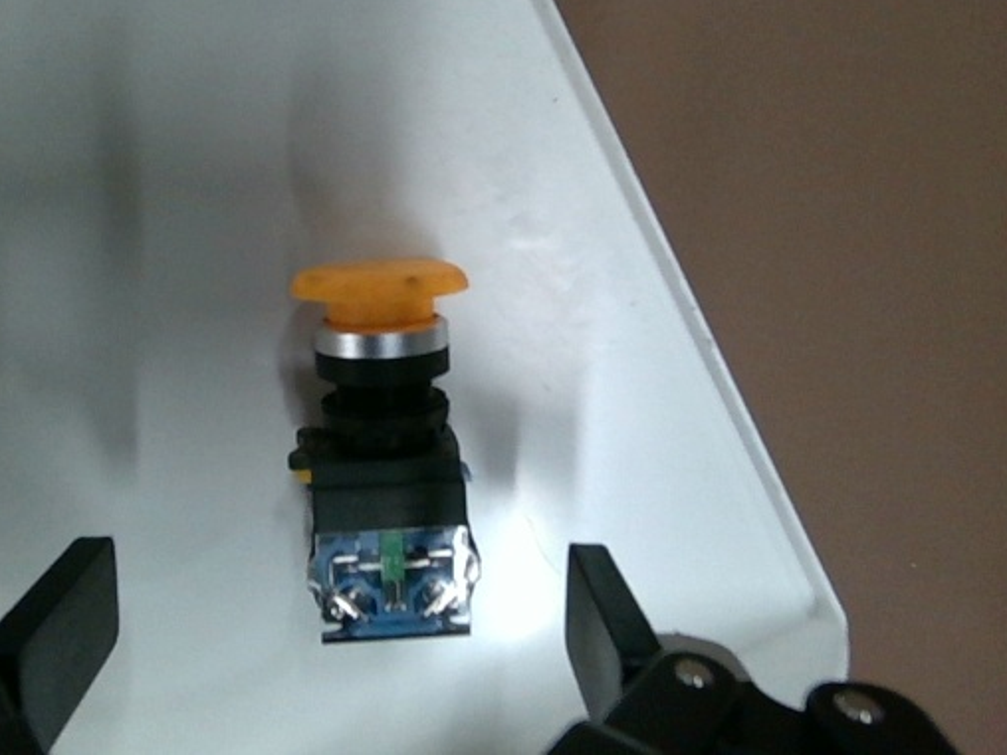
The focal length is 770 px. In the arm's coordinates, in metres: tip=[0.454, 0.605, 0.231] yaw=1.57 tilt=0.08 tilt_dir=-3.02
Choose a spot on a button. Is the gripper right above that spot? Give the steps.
Button: pixel (379, 450)
Spot straight below the gripper: (348, 561)
Error right in the image ≈ 0.007 m
Error up in the image ≈ 0.024 m
Image right, in the arm's axes = (cos(yaw), sin(yaw)) = (cos(1.57), sin(1.57)) = (0.001, 1.000)
Image up, in the arm's axes = (-sin(yaw), cos(yaw)) = (-1.000, 0.001)
Move = error right × image right + error up × image up = 0.007 × (0.001, 1.000) + 0.024 × (-1.000, 0.001) = (-0.024, 0.007) m
New position = tip + move = (0.454, 0.605) + (-0.024, 0.007) = (0.430, 0.612) m
Length of the move = √((-0.024)² + 0.007²) = 0.025 m
Lined up (within 0.02 m)? 0.025 ≥ 0.02, so no
